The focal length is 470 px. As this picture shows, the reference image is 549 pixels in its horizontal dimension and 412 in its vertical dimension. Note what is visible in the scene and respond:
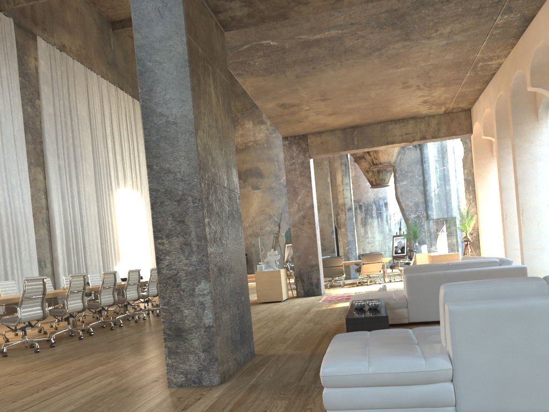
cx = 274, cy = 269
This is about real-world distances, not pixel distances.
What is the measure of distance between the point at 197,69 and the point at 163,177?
3.08ft

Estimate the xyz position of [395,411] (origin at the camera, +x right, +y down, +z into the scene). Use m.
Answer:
(0.65, 0.75, 2.50)

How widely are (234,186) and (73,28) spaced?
16.3 m

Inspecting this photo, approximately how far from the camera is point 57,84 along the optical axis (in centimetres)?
1551

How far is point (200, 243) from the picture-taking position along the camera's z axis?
12.1 ft

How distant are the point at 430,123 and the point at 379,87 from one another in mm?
2686

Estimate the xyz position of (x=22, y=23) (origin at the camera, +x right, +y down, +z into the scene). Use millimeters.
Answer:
(-7732, -7532, 14443)

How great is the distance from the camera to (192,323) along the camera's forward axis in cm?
373

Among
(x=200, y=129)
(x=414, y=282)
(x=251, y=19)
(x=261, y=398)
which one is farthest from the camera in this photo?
(x=414, y=282)

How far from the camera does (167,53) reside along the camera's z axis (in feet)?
12.1

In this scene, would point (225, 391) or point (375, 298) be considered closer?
point (225, 391)

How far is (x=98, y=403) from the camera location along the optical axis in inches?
138

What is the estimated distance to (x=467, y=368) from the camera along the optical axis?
7.93 ft

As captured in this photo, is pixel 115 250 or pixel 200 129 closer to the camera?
pixel 200 129

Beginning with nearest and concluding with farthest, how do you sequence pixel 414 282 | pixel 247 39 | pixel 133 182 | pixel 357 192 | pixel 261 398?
pixel 261 398
pixel 414 282
pixel 247 39
pixel 133 182
pixel 357 192

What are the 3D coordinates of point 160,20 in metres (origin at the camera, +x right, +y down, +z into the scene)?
(-0.89, -1.95, 3.69)

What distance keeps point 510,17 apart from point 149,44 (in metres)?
5.07

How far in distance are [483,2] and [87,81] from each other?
50.3 feet

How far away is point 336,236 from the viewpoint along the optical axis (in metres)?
25.1

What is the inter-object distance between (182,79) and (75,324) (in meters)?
6.37

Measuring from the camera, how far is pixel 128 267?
1897 centimetres

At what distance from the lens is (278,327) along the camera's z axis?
6588mm

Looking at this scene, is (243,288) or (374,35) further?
(374,35)
